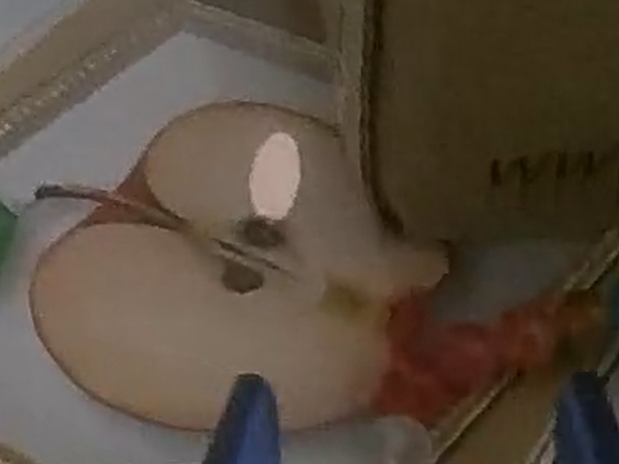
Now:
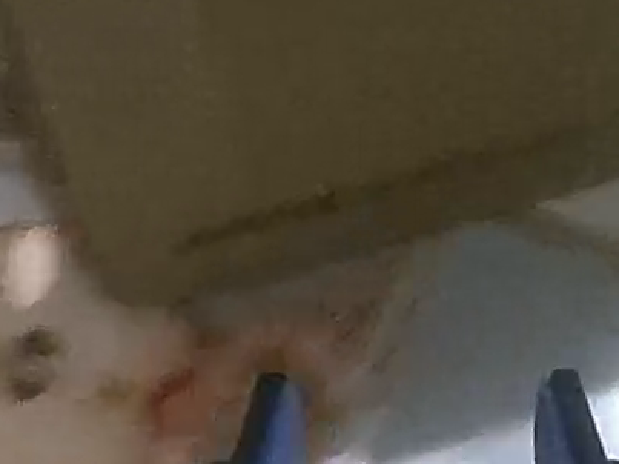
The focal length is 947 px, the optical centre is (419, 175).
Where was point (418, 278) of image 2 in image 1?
out of view
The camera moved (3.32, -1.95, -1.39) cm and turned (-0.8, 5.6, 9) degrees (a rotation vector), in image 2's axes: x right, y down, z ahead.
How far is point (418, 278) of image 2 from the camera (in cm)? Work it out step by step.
Match in image 1: out of view, so can't triangulate
Depth by eye ≈ 18.7 cm
